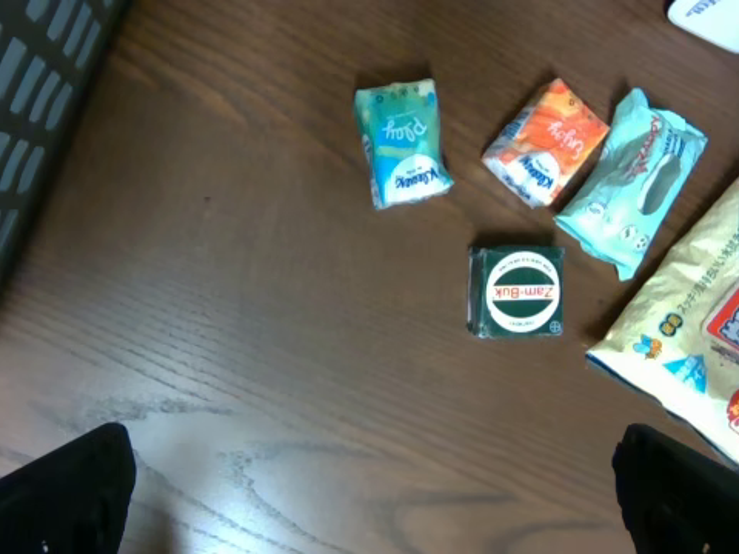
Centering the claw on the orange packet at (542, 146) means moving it 11.4 cm right and 0.5 cm up.
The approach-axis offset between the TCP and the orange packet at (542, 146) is 26.5 cm.
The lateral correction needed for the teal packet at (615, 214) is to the right.
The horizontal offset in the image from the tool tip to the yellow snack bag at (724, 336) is 24.6 cm right.
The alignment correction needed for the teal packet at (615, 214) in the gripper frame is 16.7 cm right and 3.8 cm down.
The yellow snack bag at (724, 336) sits 34.4 cm from the camera.
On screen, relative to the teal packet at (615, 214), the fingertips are lower.
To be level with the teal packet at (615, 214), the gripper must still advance 25.4 cm.
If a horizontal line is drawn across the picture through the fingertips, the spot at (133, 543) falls below it.
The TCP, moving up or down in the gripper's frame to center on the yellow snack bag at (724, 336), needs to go 11.5 cm down.
